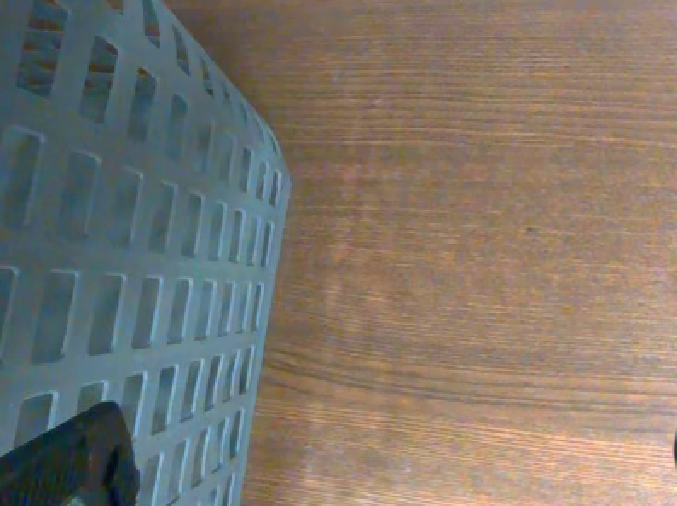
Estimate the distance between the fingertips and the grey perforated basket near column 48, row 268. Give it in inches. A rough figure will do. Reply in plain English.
approx 5 inches
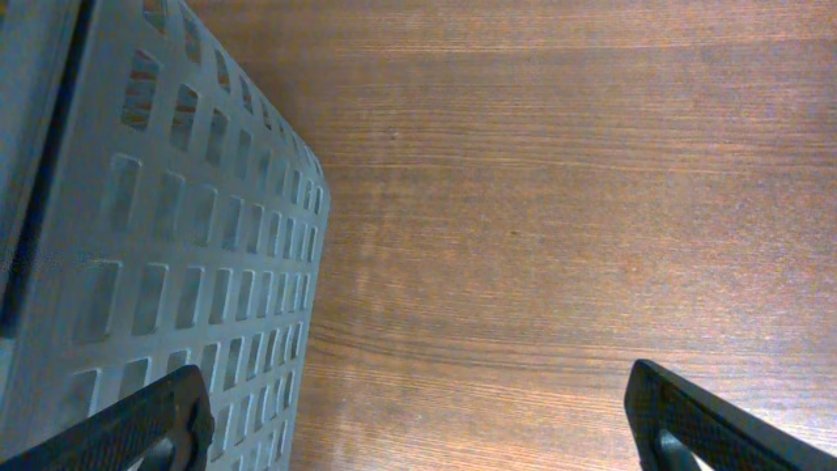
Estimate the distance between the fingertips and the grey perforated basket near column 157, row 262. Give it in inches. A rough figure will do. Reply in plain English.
approx 5 inches
